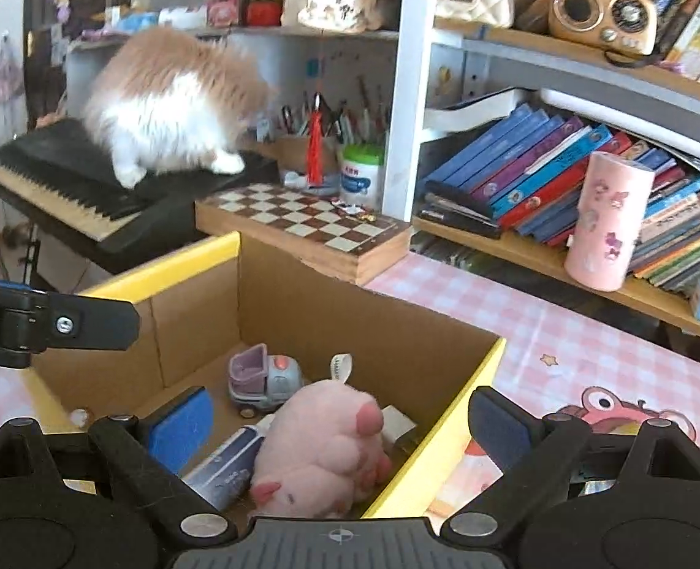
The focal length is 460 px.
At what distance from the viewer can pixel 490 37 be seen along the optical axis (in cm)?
50.3

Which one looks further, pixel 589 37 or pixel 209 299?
pixel 589 37

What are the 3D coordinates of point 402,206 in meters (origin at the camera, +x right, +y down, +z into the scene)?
(0.075, -0.112, 0.650)

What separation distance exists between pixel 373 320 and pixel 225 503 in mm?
163

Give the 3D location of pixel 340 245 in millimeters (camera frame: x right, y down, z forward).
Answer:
(-11, -46, 545)

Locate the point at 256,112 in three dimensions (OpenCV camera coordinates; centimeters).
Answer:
(-16.1, -29.8, 74.4)

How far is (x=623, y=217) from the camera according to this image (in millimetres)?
479

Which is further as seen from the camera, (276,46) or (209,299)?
(276,46)

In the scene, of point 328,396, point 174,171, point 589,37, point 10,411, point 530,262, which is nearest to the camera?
point 328,396

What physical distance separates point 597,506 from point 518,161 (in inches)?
24.78

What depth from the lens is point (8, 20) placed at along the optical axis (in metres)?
1.598

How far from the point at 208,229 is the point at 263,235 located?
0.372 ft

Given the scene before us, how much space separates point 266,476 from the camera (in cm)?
25.2

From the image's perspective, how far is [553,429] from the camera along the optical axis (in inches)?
3.43

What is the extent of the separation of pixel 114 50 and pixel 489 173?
118.8 centimetres

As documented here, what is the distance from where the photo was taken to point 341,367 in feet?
0.991

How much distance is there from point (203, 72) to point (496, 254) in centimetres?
51.9

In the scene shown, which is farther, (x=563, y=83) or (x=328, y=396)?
(x=563, y=83)

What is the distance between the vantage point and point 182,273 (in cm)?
34.1

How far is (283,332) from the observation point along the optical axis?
0.391 m

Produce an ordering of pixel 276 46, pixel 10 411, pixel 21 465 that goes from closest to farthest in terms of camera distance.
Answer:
pixel 21 465
pixel 10 411
pixel 276 46

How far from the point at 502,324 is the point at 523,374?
90 millimetres

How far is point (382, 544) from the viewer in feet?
0.173
